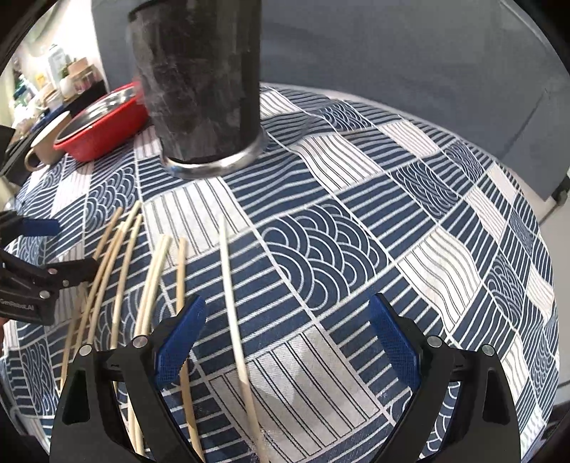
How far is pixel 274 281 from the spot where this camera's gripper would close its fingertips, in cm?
1.3

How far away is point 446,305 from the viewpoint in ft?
0.412

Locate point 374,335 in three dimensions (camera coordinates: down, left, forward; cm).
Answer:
(6.0, -5.6, 11.7)

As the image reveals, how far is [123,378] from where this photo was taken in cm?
5.0

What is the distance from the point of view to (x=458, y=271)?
0.461 feet

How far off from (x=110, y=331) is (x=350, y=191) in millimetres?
219

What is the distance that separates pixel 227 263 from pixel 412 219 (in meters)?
0.155

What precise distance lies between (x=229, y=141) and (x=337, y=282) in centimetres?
13.9

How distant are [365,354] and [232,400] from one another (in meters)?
0.082

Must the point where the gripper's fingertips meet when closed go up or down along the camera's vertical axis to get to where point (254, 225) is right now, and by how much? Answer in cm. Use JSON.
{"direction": "up", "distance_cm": 4.5}

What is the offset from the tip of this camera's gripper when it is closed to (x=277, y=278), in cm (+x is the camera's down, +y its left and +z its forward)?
(-1.2, 0.5, 0.7)

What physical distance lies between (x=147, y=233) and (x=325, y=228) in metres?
0.138

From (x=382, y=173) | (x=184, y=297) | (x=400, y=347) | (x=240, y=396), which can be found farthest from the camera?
(x=382, y=173)

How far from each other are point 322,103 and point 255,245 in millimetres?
250

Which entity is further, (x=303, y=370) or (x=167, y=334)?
(x=303, y=370)

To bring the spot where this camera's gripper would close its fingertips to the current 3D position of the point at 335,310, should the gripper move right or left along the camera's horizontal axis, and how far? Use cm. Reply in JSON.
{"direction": "right", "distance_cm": 3.1}

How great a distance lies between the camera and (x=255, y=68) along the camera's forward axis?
135mm

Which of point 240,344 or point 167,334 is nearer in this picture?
point 167,334

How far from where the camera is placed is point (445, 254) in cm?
14.9

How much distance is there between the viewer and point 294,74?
0.931ft

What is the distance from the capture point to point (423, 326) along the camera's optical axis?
0.118 metres

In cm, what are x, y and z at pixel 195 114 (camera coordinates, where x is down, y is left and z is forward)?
(-9.1, 6.5, 13.3)

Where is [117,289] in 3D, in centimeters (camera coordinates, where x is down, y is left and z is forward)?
(3.7, 12.1, 12.2)

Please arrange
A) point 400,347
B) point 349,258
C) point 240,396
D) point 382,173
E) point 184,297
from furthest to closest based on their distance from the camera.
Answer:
point 382,173 > point 349,258 > point 184,297 > point 240,396 > point 400,347

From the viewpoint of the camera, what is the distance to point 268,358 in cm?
11.0

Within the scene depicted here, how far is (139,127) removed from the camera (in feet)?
0.726

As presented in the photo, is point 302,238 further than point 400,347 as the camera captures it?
Yes
